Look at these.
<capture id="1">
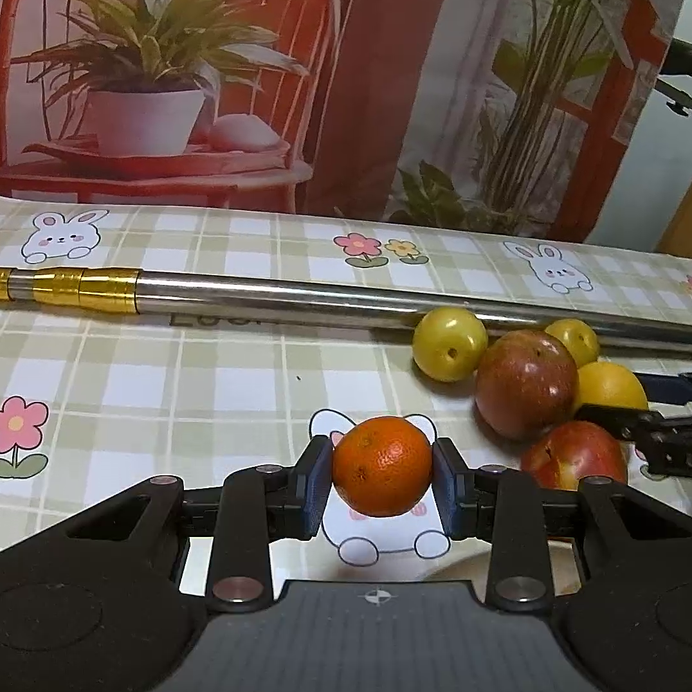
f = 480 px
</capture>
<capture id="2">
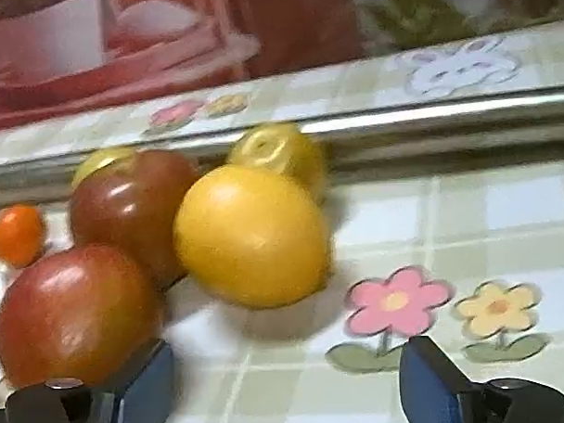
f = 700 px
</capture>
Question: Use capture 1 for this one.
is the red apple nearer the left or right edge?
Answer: Right

